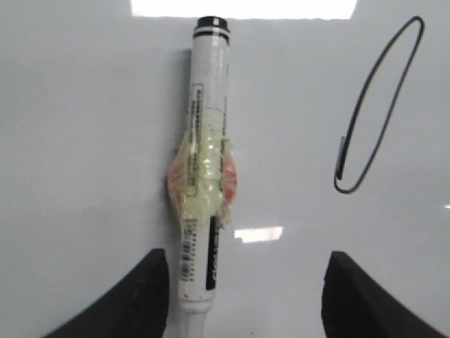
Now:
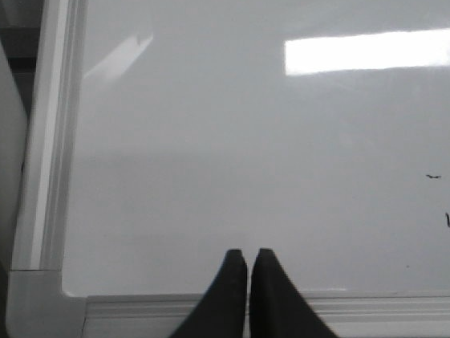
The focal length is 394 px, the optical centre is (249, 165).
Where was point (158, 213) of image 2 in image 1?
out of view
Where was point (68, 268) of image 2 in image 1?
out of view
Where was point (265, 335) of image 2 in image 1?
on the gripper
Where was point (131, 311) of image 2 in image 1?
out of view
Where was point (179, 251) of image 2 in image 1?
out of view
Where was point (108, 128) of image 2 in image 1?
out of view
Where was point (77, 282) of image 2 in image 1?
out of view
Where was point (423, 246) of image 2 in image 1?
out of view
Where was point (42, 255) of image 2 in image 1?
out of view
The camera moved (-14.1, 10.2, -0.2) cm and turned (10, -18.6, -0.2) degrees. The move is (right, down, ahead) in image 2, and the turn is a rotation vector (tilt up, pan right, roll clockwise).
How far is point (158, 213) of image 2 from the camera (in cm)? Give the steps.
Match in image 1: out of view, so can't triangulate
Estimated depth ~ 18.2 cm
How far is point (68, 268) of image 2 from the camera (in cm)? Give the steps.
Match in image 1: out of view, so can't triangulate
Estimated depth ~ 17.7 cm
